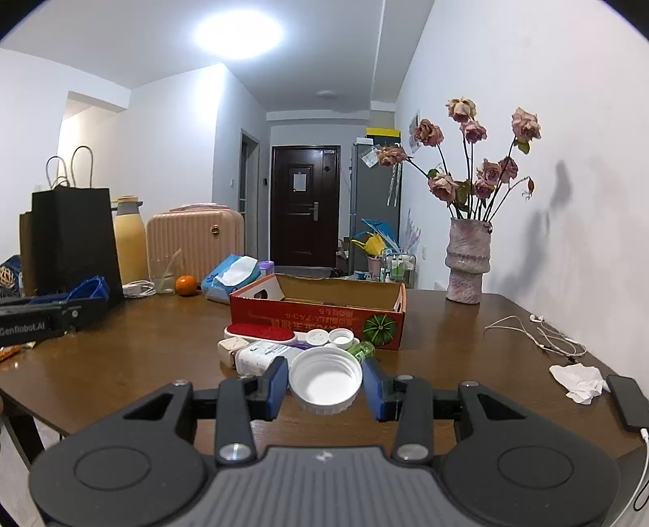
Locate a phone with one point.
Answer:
(627, 401)

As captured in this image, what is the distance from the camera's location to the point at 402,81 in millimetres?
2710

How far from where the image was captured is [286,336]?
494mm

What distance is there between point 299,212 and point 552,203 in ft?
15.319

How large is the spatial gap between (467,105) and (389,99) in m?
3.450

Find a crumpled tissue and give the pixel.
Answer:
[580,377]

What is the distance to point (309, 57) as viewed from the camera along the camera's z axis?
8.315 feet

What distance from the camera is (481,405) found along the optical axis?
0.237 ft

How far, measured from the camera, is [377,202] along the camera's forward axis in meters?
3.218

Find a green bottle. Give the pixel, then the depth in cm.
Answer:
(361, 349), 45.2 cm

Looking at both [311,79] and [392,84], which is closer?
[392,84]

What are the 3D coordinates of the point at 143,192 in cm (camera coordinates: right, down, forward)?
(-208.8, -115.0, 286.3)

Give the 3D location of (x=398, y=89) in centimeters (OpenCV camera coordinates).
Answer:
(86.9, -243.3, 294.8)

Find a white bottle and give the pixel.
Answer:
[264, 357]

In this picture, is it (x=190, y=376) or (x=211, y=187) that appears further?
(x=211, y=187)

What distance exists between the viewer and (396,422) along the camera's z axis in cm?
32.2

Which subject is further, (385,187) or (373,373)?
(385,187)

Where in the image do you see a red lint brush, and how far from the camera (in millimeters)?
(260, 333), 503 millimeters

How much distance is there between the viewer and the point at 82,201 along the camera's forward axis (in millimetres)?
521

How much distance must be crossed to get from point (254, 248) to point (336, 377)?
4.602 m

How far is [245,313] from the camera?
0.556 meters

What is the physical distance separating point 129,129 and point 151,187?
3.049ft

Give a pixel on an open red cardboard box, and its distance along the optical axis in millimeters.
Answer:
[321,314], 527 millimeters
